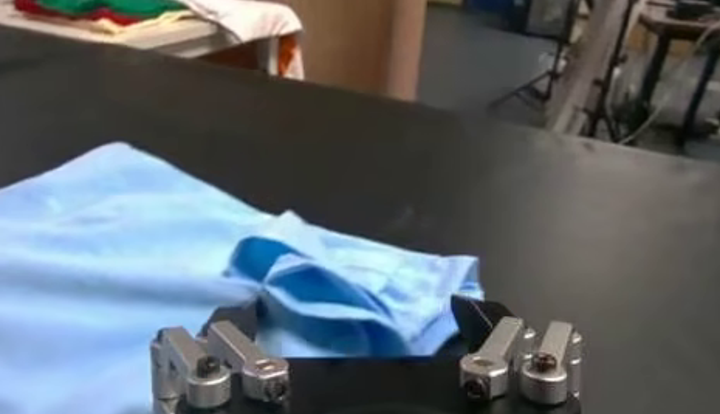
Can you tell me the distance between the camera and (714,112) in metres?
3.342

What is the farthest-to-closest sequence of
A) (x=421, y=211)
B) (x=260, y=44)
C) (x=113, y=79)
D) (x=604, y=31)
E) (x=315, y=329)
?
1. (x=604, y=31)
2. (x=260, y=44)
3. (x=113, y=79)
4. (x=421, y=211)
5. (x=315, y=329)

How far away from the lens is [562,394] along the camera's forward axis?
15.1 cm

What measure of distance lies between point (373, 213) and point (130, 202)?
0.164 m

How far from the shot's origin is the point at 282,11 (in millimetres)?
1193

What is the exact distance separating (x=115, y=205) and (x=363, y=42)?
5.753 ft

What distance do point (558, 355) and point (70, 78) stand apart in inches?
24.34

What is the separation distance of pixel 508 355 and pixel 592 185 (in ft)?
1.043

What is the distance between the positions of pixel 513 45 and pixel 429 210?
504.5 cm

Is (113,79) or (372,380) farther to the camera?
(113,79)

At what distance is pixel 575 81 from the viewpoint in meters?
2.310

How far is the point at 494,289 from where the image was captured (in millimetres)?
307

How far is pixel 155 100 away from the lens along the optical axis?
536 mm

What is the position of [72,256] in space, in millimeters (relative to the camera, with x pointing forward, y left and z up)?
(256, 149, -26)

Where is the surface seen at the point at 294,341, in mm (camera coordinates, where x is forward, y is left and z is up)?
(243, 31, -64)

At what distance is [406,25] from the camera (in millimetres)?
1529

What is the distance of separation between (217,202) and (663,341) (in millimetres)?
268

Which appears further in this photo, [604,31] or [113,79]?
[604,31]

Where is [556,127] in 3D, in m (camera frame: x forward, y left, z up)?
(2.420, -0.920, 0.372)

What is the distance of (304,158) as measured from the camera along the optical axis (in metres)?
0.443

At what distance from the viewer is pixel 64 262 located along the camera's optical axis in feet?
0.846

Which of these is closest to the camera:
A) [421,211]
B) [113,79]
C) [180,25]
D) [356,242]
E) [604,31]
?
[356,242]

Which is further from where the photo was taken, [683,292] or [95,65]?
[95,65]
